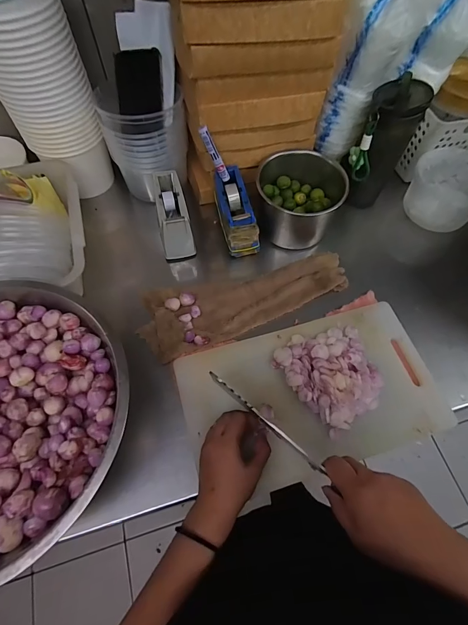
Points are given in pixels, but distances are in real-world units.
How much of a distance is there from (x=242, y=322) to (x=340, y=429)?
0.704 feet

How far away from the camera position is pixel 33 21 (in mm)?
445

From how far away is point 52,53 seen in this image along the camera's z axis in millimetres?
473

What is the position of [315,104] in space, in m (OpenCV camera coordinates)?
(0.132, -0.339, 0.522)

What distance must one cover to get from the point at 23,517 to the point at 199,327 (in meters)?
0.312

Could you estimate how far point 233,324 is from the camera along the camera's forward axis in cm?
52.4

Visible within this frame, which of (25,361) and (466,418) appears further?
(466,418)

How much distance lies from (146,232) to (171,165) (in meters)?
0.220

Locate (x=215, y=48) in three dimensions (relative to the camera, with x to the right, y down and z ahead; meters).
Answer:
(-0.023, -0.340, 0.414)

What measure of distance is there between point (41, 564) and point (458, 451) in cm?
160.6

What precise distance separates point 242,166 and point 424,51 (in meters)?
0.320

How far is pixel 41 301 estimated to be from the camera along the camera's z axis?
43.5 cm

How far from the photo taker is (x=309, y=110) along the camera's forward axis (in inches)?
20.81

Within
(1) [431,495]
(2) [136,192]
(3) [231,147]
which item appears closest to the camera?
(3) [231,147]

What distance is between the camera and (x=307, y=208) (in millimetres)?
602

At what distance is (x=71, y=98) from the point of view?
515 millimetres

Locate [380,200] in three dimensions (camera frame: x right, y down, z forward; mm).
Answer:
(320, -244, 698)

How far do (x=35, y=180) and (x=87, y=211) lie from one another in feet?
0.365

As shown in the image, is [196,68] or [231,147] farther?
[231,147]

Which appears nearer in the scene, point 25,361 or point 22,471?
point 22,471

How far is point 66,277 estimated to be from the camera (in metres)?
0.465

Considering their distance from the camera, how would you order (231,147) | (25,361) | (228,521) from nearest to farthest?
(228,521) → (25,361) → (231,147)

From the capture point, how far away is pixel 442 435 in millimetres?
1289
